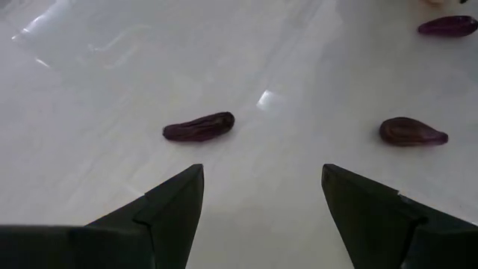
Which side should I shove the tiny eggplant at (404, 131) from, left or right, so it slides out of the frame across the closer side edge?
1) left 2) right
=> 1
Imagine wiping the image blank with a sideways stroke beginning at the right border. Does the tiny eggplant at (404, 131) vanish ahead of the centre point?
1) no 2) yes
=> 2
Turn this photo upside down. Is the long dark purple eggplant at (199, 130) then to the right or left of the gripper?
1) left 2) right
=> 2
